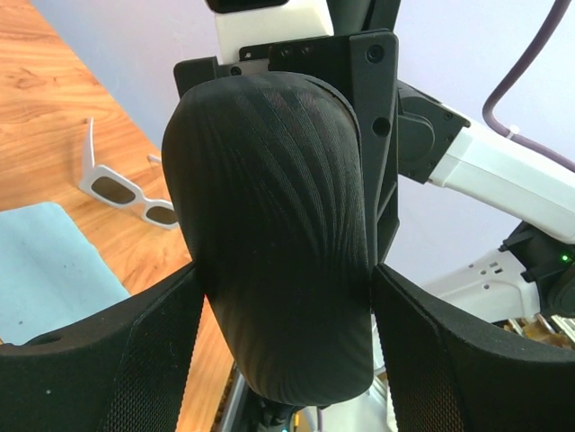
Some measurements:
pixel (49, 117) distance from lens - 48 cm.
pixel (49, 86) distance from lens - 51 cm.
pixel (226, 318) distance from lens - 13 cm.
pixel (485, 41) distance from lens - 60 cm.
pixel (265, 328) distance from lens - 13 cm.
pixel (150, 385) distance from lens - 9 cm.
